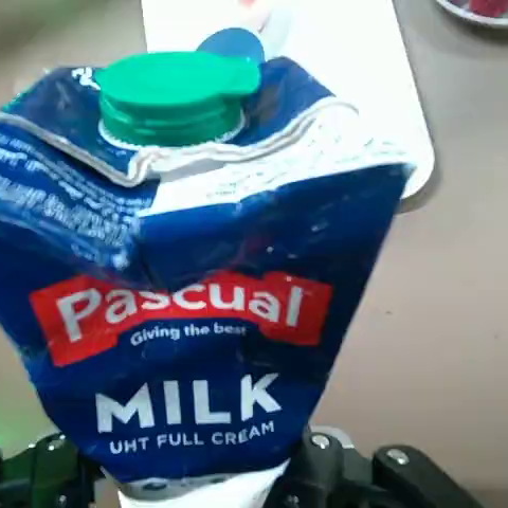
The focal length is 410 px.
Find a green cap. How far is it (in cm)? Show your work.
Position in the image: (171, 96)
Edge pixels: (101, 118), (260, 74)
Size in pixels = √((260 − 101)² + (118 − 74)²) = 165 px
Real size ≈ 3.3 cm
Distance = focal length × real size / size in pixels = 410 × 3.3 / 165 = 8.2 cm
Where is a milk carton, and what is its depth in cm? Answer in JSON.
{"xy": [191, 316], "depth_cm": 7.6}
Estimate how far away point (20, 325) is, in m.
0.071
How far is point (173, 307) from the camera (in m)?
0.074
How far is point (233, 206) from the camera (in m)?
0.062
